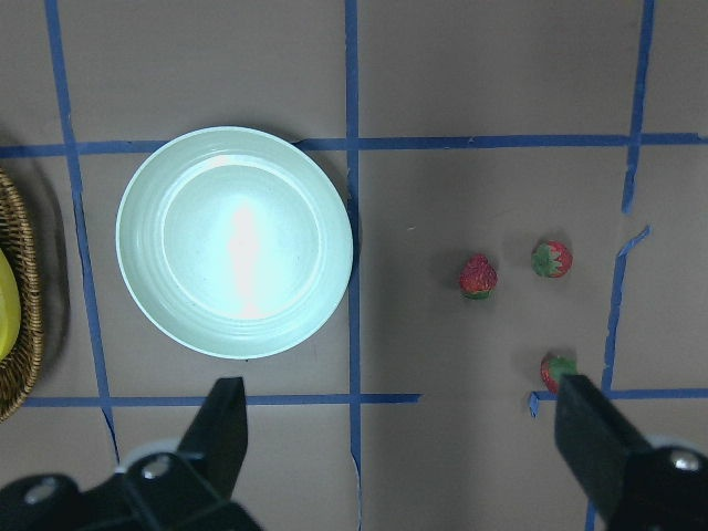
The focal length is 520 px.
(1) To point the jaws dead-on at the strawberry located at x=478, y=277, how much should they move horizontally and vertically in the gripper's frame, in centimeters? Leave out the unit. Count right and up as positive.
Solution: [8.0, -3.0]
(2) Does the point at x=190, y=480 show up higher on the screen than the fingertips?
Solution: no
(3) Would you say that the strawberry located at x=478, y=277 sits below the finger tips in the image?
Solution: no
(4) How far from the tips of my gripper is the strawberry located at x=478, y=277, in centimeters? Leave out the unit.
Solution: 29.2
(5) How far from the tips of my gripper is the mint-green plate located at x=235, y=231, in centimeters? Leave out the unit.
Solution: 32.1
